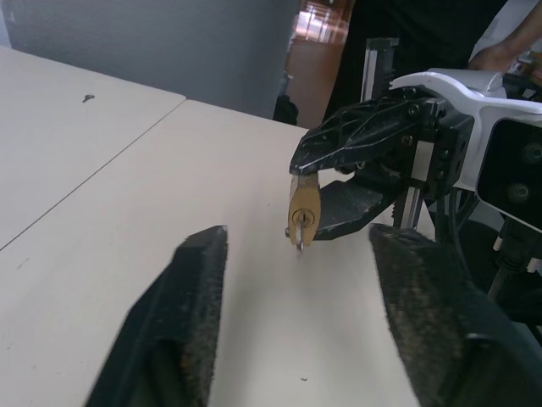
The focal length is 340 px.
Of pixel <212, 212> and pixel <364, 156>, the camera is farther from pixel <212, 212>.
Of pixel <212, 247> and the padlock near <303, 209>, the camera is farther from the padlock near <303, 209>.
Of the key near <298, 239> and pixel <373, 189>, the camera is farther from pixel <373, 189>.
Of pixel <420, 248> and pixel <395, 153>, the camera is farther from pixel <395, 153>.
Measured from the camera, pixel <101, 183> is 31.1 cm away.
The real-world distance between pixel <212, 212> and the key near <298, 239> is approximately 20.9 cm.
